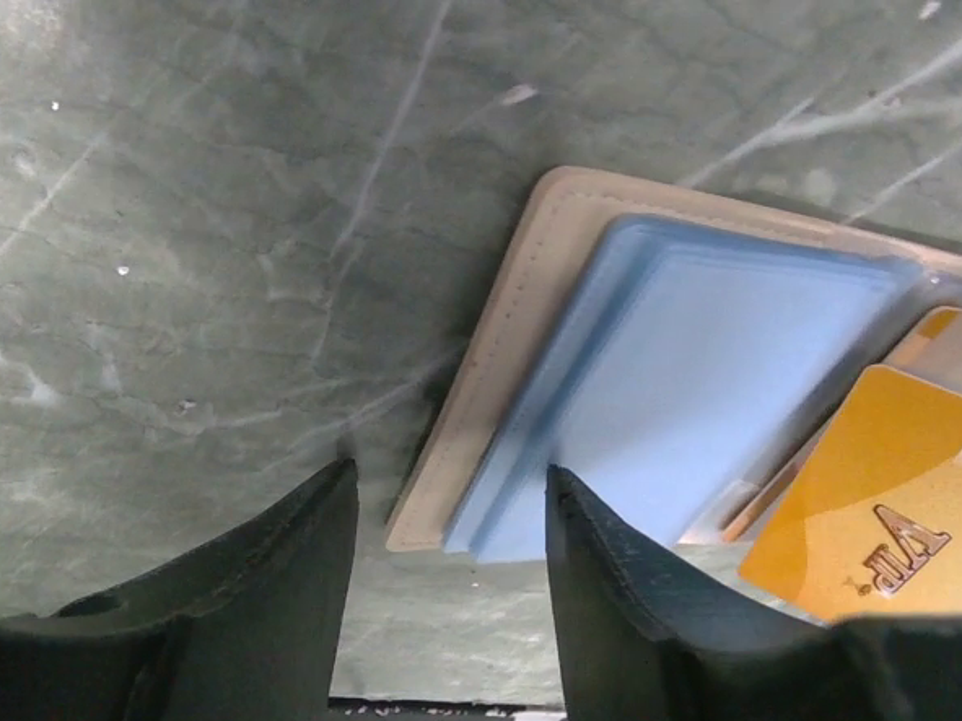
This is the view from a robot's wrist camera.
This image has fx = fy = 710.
Q: the orange-yellow credit card near x=943, y=489 less than 20 cm from the end effector fingertips
True or false?
A: True.
